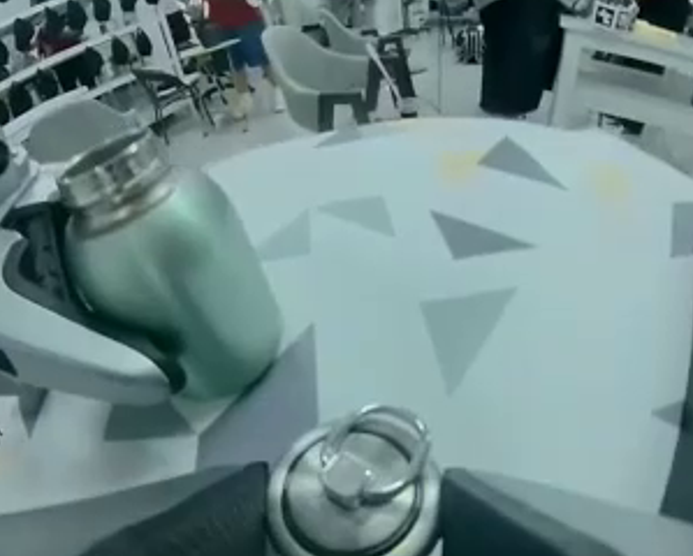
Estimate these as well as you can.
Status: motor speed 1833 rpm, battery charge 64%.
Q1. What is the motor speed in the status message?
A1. 1833 rpm

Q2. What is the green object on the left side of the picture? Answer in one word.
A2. Bottle

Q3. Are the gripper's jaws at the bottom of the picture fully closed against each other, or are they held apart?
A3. Held apart, partly open

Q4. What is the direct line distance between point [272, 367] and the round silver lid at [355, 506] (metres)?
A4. approximately 0.102 m

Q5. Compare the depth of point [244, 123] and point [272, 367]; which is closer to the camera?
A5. point [272, 367]

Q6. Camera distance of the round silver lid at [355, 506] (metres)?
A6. approximately 0.085 m

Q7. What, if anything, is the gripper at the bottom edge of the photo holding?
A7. It is holding a round silver lid with a metal ring on top.

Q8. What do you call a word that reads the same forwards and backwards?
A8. A palindrome

